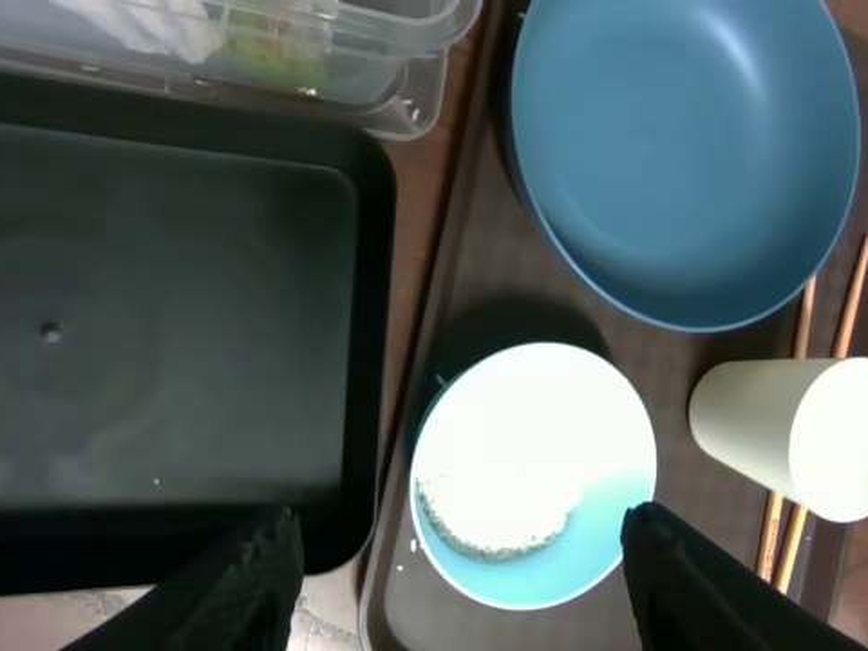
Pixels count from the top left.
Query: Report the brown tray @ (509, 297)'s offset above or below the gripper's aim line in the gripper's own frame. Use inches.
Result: down: 1.9 inches
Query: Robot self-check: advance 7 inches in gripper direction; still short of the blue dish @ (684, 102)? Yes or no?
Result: yes
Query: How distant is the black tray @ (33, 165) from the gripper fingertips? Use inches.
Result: 9.7 inches
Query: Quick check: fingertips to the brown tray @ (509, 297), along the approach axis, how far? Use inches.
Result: 8.3 inches
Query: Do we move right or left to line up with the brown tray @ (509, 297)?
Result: right
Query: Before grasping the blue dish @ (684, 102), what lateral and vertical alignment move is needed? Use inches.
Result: right: 5.0 inches, then up: 1.6 inches
